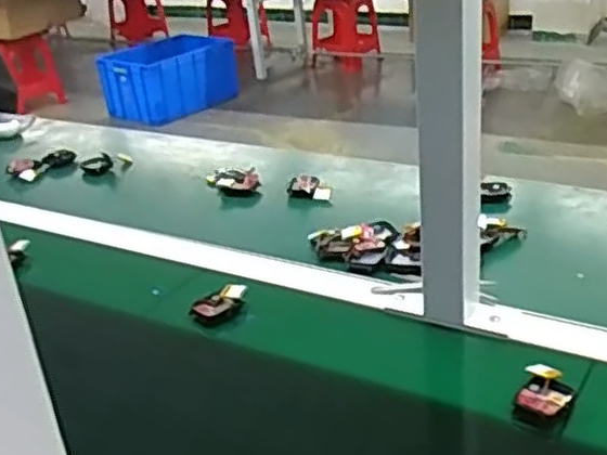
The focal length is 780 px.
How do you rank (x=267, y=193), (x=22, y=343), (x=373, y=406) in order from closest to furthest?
(x=22, y=343), (x=373, y=406), (x=267, y=193)

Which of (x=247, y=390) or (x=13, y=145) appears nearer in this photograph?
(x=247, y=390)

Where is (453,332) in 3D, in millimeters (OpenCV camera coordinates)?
(132, 92, 684)

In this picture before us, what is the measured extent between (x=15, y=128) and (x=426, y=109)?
86.8cm

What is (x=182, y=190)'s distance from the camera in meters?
1.019

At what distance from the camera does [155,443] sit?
0.636m

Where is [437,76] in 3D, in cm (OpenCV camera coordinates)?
(10.2, -11.6, 59.4)

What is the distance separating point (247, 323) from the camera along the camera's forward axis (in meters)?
0.742

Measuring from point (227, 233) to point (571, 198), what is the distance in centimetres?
41.7

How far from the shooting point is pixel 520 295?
761 mm

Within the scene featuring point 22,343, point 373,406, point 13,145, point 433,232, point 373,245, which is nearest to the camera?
point 22,343

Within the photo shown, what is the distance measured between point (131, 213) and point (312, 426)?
452 mm

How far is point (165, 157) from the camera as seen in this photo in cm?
112.4

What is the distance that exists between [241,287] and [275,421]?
5.25 inches

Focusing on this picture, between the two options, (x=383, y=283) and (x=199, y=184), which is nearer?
(x=383, y=283)

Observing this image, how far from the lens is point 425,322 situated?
2.299 ft

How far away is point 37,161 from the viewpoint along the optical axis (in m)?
1.105

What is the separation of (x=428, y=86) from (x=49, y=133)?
82.9 cm

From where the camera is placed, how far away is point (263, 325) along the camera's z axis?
742mm

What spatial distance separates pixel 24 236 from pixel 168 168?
0.253 m

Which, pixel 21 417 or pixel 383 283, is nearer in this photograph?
pixel 21 417

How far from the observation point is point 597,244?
812 mm

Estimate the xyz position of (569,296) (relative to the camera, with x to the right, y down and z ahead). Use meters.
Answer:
(0.261, 0.068, 0.757)
